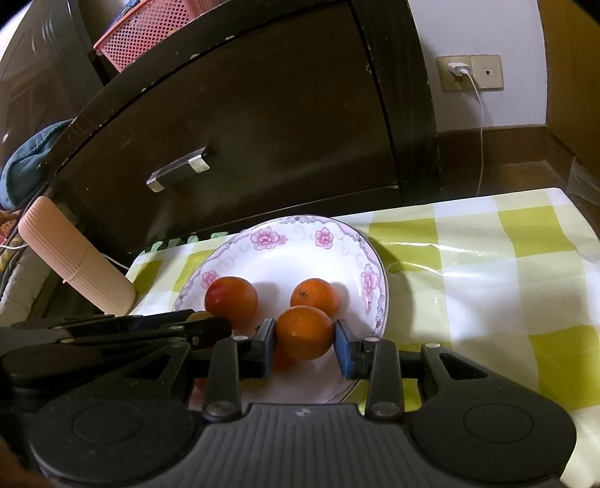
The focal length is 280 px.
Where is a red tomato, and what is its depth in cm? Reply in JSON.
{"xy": [230, 297], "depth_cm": 20.1}
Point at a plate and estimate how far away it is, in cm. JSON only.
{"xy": [276, 255], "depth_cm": 25.3}
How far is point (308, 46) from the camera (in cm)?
18.5
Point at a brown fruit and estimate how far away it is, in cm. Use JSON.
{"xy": [303, 329], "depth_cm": 13.1}
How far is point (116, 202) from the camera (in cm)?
34.5
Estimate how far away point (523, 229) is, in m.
0.166
